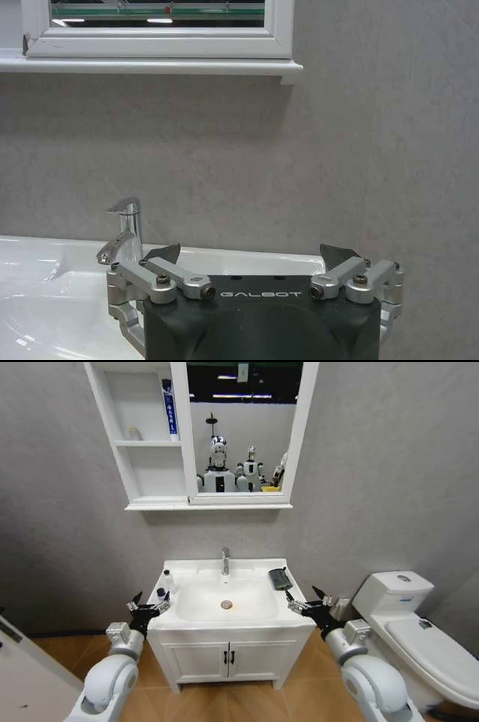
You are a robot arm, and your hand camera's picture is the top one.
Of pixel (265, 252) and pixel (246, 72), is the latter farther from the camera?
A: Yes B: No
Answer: B
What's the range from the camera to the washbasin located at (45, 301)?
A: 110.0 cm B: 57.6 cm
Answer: B
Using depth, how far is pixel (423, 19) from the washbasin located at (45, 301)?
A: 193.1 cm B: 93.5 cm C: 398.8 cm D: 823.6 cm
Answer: B
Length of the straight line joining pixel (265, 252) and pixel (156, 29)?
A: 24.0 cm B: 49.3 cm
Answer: B
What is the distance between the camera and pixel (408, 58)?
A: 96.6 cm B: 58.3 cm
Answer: B
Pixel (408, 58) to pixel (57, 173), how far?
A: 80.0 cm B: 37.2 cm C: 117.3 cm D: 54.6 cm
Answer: A
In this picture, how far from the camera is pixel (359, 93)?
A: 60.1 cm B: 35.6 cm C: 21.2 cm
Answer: A
